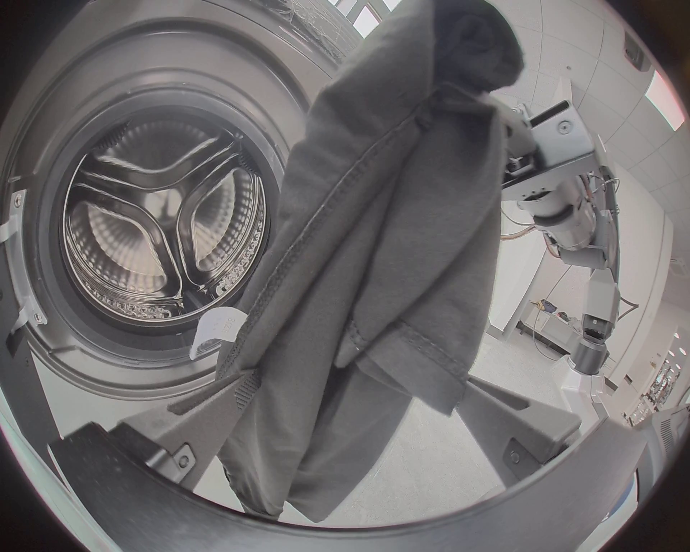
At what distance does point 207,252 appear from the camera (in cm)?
44.2

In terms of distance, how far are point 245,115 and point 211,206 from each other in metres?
0.344

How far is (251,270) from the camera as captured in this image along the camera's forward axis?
0.317 metres

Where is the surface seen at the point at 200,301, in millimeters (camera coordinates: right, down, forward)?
(-347, 61, 378)

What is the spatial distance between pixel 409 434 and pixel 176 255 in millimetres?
848

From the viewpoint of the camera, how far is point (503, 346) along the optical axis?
1265 millimetres

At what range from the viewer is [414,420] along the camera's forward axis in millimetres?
525

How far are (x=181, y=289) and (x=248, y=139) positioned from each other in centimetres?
45.9

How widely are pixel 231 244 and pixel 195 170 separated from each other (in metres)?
0.230

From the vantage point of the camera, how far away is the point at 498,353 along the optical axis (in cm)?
113.4

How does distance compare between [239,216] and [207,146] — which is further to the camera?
[239,216]

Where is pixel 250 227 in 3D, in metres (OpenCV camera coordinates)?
(-0.273, -0.141, 0.496)

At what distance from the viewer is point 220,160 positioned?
1.154ft

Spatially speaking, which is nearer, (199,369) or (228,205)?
(199,369)

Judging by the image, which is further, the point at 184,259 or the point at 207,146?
the point at 184,259

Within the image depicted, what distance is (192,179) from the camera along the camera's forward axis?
1.031ft

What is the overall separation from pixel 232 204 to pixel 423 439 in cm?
92.1

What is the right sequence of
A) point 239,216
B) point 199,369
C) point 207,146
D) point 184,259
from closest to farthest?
1. point 199,369
2. point 207,146
3. point 184,259
4. point 239,216

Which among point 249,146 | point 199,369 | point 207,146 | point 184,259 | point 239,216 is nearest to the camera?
point 249,146

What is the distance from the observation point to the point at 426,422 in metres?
0.523

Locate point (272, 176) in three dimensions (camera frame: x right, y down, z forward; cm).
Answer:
(-9.2, -12.6, 21.1)

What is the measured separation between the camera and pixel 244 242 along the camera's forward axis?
1.647 ft

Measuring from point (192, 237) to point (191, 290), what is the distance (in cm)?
14.5
